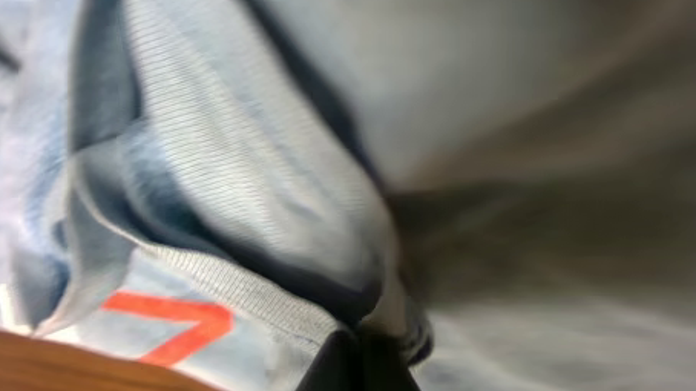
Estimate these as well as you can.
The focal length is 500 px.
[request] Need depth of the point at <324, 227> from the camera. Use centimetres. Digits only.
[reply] 9.1
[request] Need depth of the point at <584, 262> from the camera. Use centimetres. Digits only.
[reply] 9.0
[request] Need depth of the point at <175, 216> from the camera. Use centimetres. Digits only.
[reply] 9.6
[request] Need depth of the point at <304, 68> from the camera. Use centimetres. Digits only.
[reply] 8.3
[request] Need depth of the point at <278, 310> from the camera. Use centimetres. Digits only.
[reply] 9.9
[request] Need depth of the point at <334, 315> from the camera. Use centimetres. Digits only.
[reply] 9.9
